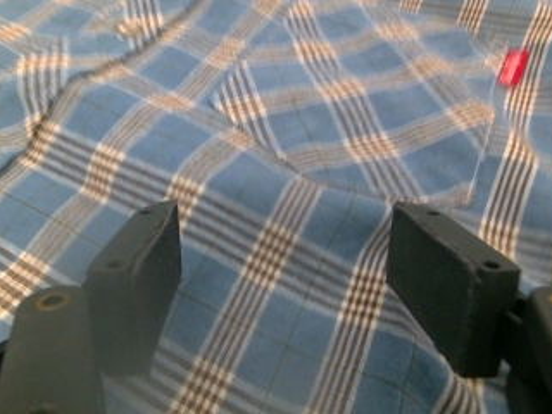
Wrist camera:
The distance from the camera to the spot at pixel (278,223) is 145 millimeters.
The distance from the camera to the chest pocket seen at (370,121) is 179 millimeters.
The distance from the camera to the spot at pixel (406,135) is 175 millimeters.
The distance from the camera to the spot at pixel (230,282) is 132 millimeters.
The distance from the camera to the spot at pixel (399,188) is 162 millimeters.
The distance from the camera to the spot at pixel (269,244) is 141 millimeters.
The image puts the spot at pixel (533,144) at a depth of 168 millimeters.
